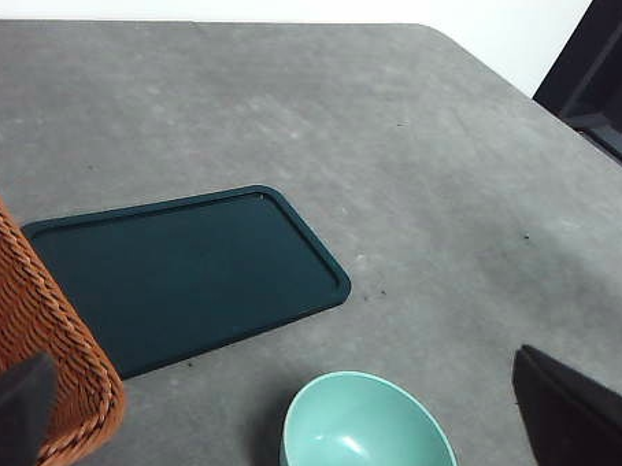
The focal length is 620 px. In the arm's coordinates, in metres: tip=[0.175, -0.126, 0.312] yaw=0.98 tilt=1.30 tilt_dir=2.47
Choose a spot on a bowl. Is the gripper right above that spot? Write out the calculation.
Bowl: pixel (369, 459)
Where the gripper would land: below the image
Error right in the image ~ 0.141 m
Error up in the image ~ 0.178 m
Image right, in the arm's axes = (cos(yaw), sin(yaw)) = (cos(0.98), sin(0.98)) = (0.557, 0.830)
Image up, in the arm's axes = (-sin(yaw), cos(yaw)) = (-0.830, 0.557)
Move = error right * image right + error up * image up = 0.141 * (0.557, 0.830) + 0.178 * (-0.830, 0.557) = (-0.069, 0.216) m
New position = tip + move = (0.175, -0.126) + (-0.069, 0.216) = (0.106, 0.090) m
Distance to move = sqrt((-0.069)**2 + 0.216**2) = 0.227 m
Lined up (within 0.02 m)? 0.227 >= 0.02, so no
